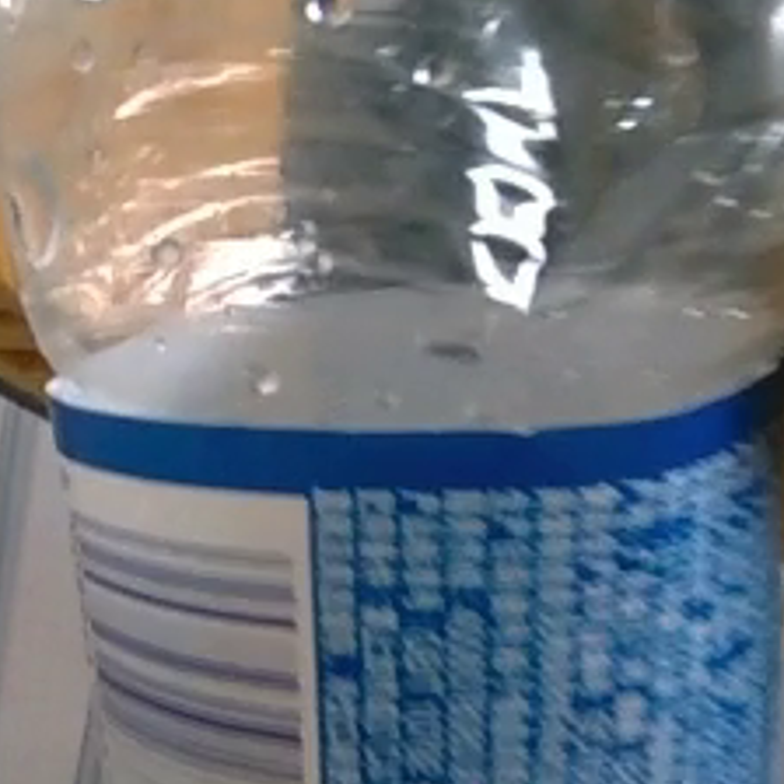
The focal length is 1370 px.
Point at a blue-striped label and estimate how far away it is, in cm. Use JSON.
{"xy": [439, 684], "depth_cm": 8.1}
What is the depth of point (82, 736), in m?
0.749
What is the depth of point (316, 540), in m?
0.078
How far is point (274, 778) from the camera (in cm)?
8.6
